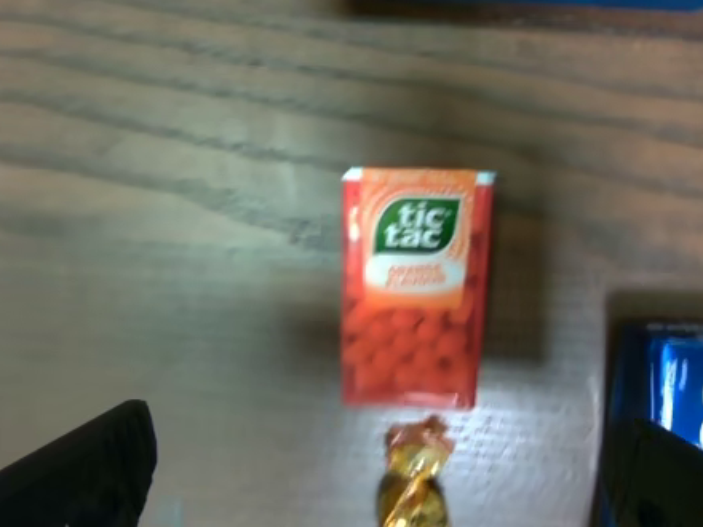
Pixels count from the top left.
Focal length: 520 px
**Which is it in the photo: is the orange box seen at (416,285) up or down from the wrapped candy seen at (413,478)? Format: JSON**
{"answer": "up"}

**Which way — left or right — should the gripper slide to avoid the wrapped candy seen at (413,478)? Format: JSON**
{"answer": "left"}

